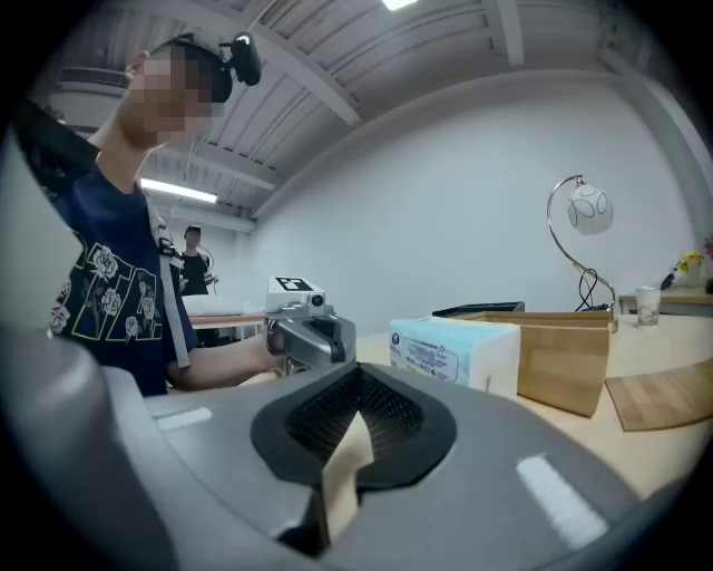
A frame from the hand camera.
Relative to the camera, the surface at (x=205, y=220) sits at a depth of 246 cm.
Relative to the camera, the surface at (x=223, y=239) sits at a depth of 298 cm.
Relative to the camera, the surface at (x=279, y=259) sits at a depth of 230 cm.
